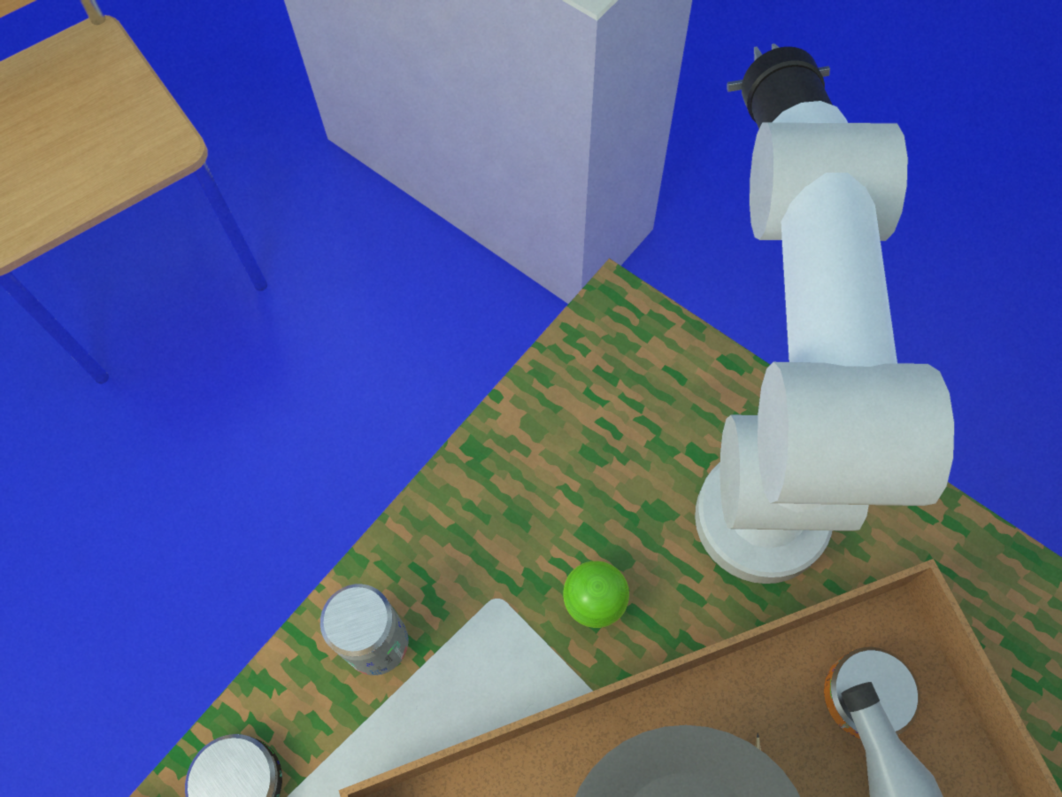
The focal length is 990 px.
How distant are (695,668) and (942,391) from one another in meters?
0.421

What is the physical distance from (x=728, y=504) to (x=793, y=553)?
0.430 ft

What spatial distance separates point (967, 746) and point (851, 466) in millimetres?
437

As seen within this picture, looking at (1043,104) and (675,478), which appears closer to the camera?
(675,478)

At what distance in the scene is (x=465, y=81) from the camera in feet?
5.614

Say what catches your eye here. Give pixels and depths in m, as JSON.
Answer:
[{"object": "can", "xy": [885, 681], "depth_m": 0.951}]

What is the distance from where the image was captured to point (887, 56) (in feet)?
7.840

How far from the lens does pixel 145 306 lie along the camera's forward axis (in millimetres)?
2142

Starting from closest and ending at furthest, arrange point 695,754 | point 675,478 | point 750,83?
1. point 695,754
2. point 750,83
3. point 675,478

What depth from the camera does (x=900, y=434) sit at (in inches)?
27.24

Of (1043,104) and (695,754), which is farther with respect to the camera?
(1043,104)

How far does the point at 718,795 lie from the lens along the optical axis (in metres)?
0.865

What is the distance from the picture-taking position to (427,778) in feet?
3.133

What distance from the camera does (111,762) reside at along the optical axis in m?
1.766

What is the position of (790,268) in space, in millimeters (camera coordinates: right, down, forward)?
(217, -108, 828)

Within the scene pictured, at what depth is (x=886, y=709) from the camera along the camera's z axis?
0.940 meters

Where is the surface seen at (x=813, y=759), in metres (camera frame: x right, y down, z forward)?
(0.273, 0.348, 0.956)

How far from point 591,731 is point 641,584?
6.16 inches
